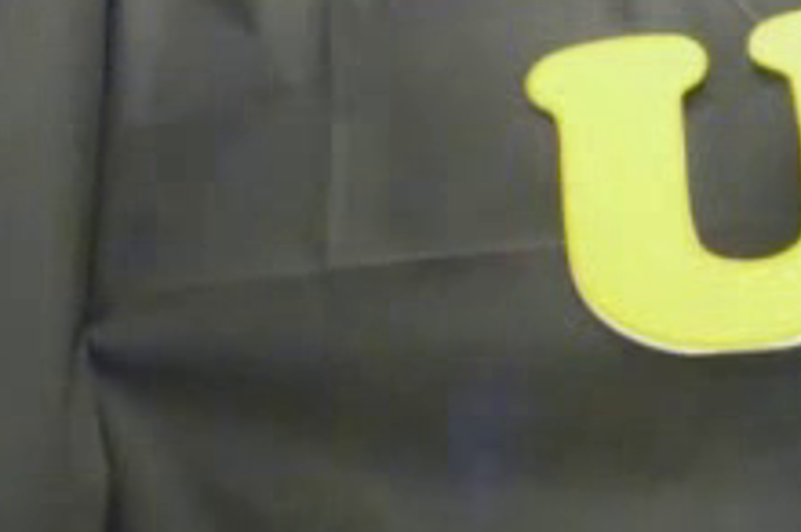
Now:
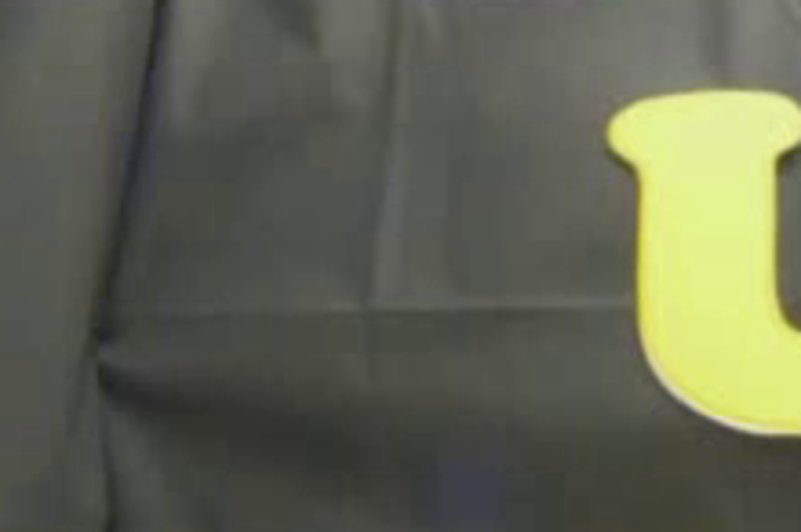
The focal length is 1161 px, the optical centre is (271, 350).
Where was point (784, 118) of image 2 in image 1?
[686, 57]
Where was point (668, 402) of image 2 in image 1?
[603, 332]
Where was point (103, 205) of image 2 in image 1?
[75, 200]
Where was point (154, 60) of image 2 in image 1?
[109, 58]
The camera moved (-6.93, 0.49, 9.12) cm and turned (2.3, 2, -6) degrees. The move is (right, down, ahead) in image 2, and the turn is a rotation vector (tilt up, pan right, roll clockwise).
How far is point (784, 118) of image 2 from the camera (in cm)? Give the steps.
Match in image 1: (686, 57)
Lens distortion: too large to triangulate
Depth ≈ 92.9 cm
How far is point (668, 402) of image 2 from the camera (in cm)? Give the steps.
Match in image 1: (603, 332)
Lens distortion: too large to triangulate
Depth ≈ 92.4 cm
